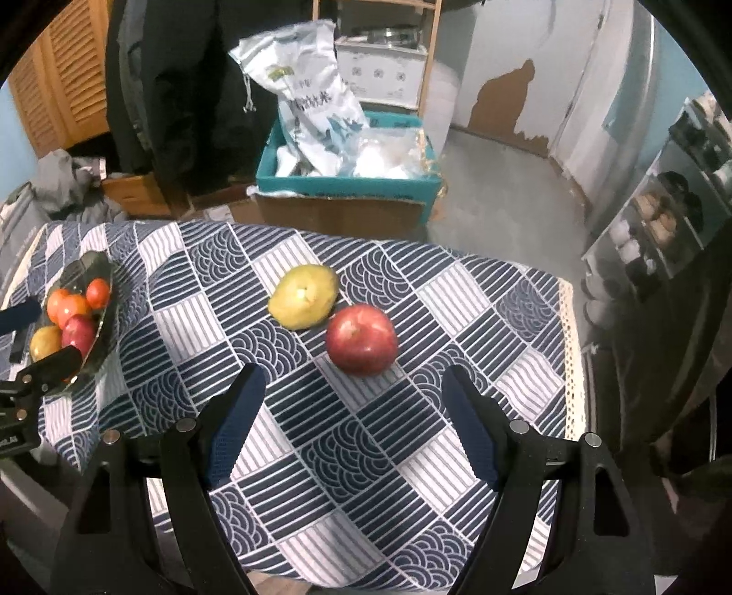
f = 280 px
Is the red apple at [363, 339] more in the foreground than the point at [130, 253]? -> yes
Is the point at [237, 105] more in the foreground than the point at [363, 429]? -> no
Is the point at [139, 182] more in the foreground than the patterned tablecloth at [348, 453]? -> no
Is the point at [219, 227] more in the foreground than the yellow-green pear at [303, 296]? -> no
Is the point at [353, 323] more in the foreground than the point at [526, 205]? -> yes
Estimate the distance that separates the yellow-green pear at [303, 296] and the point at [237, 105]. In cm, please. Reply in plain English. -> Roughly 51.7 cm.
